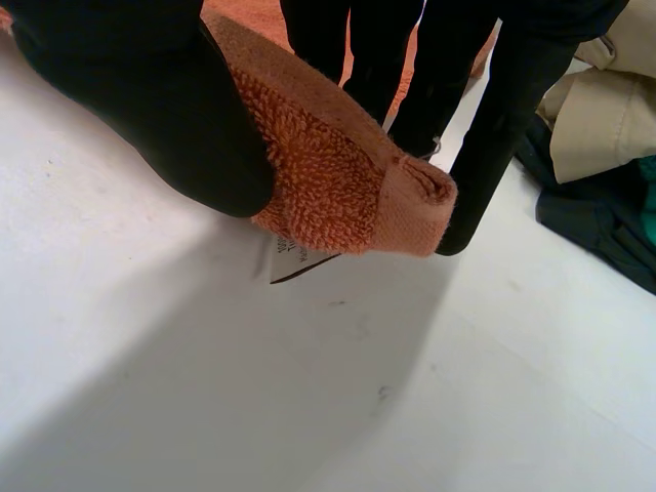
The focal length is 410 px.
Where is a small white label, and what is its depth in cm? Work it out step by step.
Location: (298, 259)
Opposite edges: (270, 259), (330, 259)
Size in pixels = 330 - 270 = 60 px
Physical size ≈ 2.4 cm
Depth = focal length × physical size / size in pixels = 410 × 2.4 / 60 = 16.4 cm
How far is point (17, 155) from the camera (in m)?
0.144
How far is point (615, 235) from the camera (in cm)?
22.6
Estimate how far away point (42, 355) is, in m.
0.105
